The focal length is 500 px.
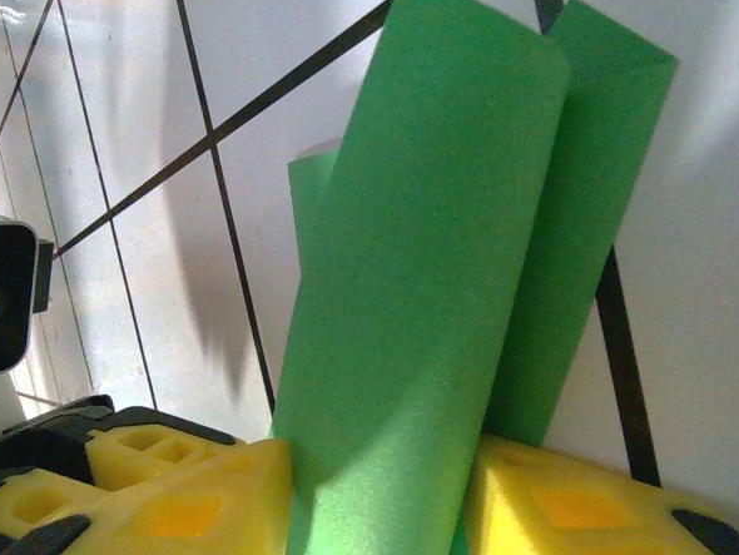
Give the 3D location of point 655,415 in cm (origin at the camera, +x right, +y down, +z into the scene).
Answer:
(4.1, 2.0, 7.0)

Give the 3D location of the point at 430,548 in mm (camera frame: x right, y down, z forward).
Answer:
(10, 46, 84)

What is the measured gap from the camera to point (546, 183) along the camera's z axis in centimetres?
7.2

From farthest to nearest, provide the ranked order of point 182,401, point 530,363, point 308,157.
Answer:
point 182,401, point 308,157, point 530,363

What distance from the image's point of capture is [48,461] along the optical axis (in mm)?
133

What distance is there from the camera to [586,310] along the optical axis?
0.07m

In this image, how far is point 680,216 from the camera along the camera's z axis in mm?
64

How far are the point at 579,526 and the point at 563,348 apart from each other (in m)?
0.03

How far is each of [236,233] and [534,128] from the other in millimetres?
98

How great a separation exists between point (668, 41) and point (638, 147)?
13mm

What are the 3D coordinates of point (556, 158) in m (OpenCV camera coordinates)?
(0.027, -0.017, 0.071)

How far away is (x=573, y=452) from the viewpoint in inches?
3.15

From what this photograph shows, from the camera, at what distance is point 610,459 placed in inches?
2.99

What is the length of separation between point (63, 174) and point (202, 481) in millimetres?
239

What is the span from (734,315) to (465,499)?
5.3cm

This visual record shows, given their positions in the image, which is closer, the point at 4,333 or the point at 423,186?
the point at 423,186

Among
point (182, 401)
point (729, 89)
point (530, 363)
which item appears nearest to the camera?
point (729, 89)

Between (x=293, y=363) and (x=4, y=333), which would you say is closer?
(x=293, y=363)

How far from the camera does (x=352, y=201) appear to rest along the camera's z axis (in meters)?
0.07

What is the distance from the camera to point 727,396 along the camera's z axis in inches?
2.51

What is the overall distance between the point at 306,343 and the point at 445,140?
0.131 feet

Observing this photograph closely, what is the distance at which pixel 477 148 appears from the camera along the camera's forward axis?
2.50 inches

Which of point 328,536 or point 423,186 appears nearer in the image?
point 423,186
